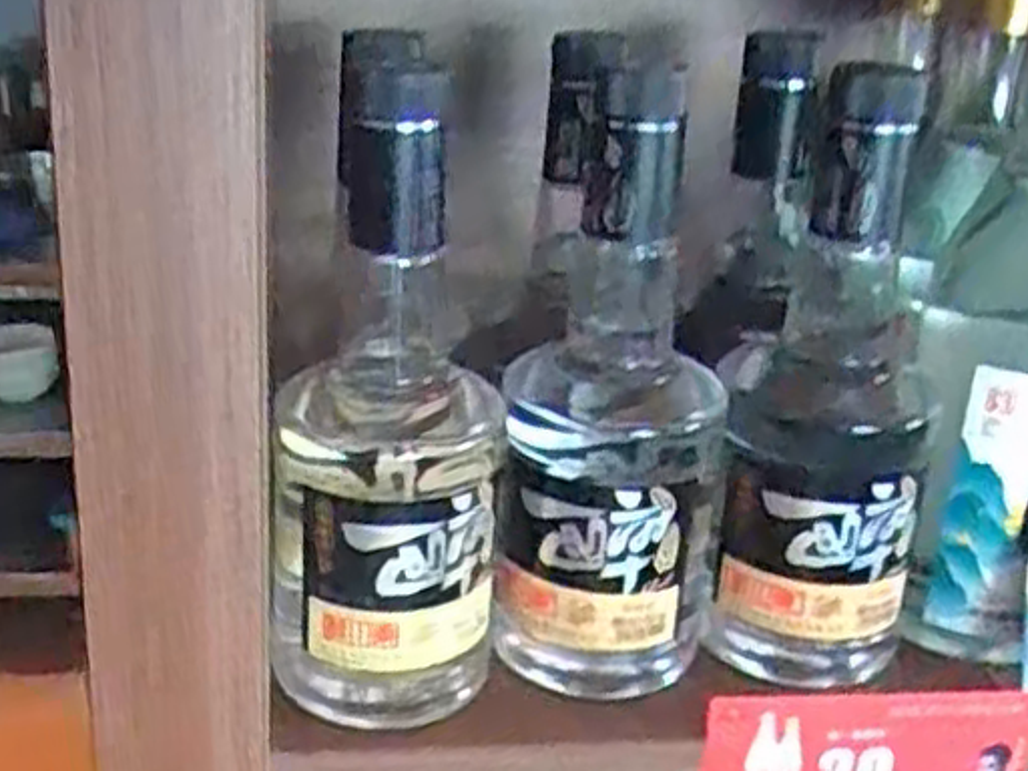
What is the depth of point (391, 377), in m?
0.392
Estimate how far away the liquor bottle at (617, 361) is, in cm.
45.0
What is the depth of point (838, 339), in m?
0.426
